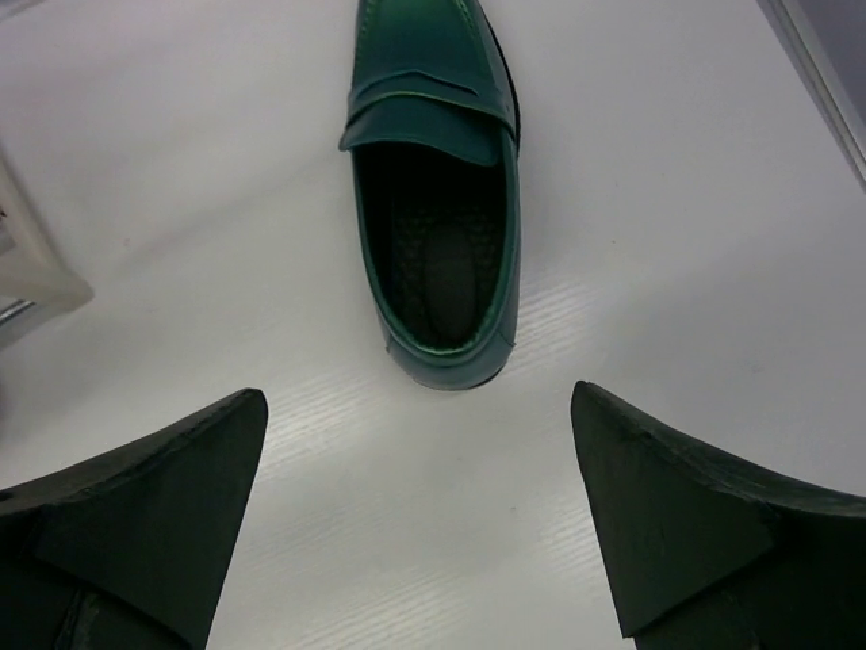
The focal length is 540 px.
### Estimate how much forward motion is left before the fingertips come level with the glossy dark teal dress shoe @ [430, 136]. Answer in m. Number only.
0.165

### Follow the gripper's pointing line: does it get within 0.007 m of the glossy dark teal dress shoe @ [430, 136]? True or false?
false

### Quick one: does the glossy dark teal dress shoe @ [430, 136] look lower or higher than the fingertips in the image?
higher

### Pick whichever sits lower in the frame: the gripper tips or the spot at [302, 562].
the spot at [302, 562]

